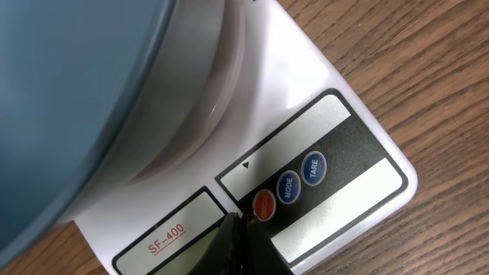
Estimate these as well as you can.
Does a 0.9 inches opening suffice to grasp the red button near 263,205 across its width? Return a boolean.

true

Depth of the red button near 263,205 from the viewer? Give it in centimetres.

Looks like 12 centimetres.

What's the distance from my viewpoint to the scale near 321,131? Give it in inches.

Roughly 4 inches.

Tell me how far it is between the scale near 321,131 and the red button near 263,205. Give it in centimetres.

Around 4 centimetres.

